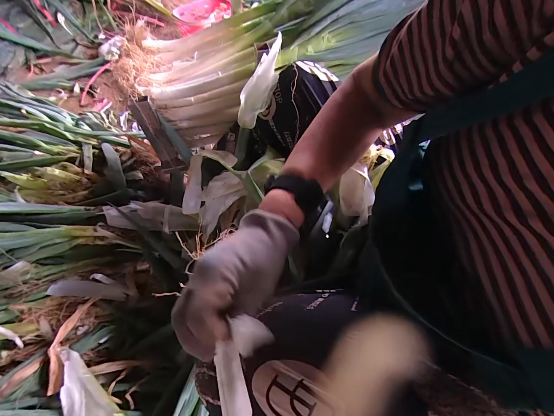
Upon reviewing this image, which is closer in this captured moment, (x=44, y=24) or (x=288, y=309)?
(x=288, y=309)

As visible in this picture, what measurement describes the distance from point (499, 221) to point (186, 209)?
54.7cm

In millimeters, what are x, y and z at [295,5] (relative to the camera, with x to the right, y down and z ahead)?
(38, -408, 518)

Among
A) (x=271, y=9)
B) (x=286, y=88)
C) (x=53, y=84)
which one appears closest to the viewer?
(x=286, y=88)

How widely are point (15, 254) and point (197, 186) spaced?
0.430 meters

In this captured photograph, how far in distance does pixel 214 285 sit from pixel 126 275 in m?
0.499

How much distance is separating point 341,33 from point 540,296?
0.508m

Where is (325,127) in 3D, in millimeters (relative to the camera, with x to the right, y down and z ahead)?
(57, -94, 302)

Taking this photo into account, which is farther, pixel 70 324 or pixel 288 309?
pixel 70 324

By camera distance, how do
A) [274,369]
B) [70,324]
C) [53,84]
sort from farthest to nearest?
[53,84]
[70,324]
[274,369]

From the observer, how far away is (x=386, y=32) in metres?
0.501

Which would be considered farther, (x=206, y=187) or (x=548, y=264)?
(x=206, y=187)

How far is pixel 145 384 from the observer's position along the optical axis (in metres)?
0.515

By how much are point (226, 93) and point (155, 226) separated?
358 mm

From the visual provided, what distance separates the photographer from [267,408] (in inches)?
9.81

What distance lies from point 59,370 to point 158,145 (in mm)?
481

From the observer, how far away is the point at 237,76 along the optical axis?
515 millimetres

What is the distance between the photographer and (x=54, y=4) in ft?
3.338

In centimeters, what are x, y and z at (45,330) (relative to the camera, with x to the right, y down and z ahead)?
(-47.9, 25.3, 53.0)

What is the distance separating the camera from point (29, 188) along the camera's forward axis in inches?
26.19

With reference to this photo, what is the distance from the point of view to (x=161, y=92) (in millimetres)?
509

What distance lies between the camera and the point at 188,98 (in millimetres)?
537

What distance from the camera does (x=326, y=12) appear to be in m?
0.487
